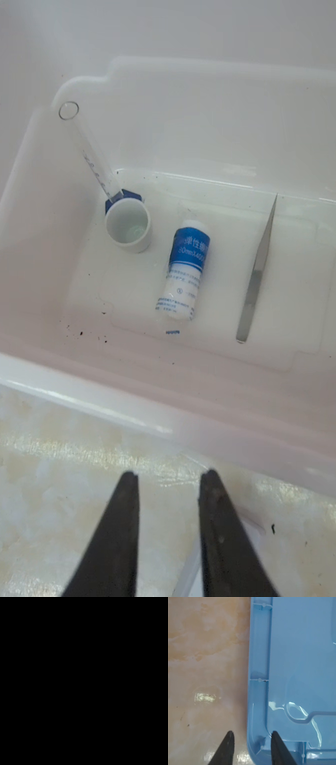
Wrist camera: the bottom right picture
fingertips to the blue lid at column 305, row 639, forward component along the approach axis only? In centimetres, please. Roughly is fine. 7 cm
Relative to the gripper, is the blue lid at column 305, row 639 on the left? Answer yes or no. no
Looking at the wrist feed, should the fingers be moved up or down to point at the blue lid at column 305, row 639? up
